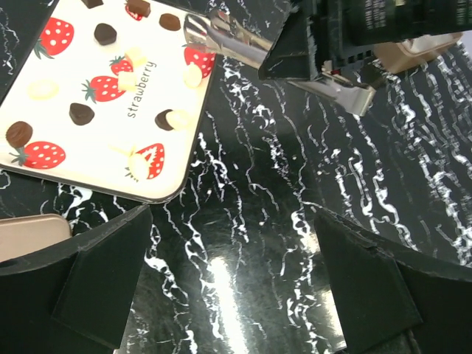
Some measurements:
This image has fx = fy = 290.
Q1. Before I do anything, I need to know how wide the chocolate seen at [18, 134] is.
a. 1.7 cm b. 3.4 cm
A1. b.

